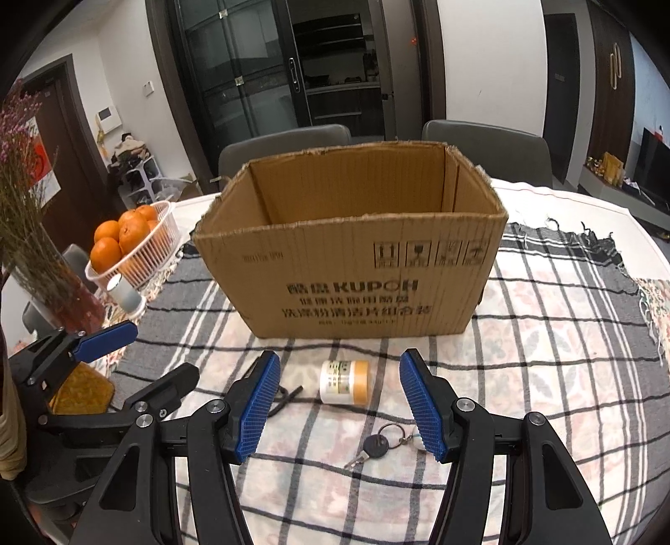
point (373, 463) vs point (484, 122), which is further away
Reply in plain English.
Point (484, 122).

point (363, 159) vs point (342, 202), which is further away
Reply in plain English.
Point (342, 202).

point (526, 109) vs point (193, 136), which is further away
Reply in plain English.
Point (193, 136).

Estimate how far from the lens point (256, 172) is. A rough figure will do. Reply in plain English.
I'd say 27 centimetres.

What's the distance between point (363, 159) and point (373, 463)? A rough figure will do. Reply in plain English.
30 centimetres or so.

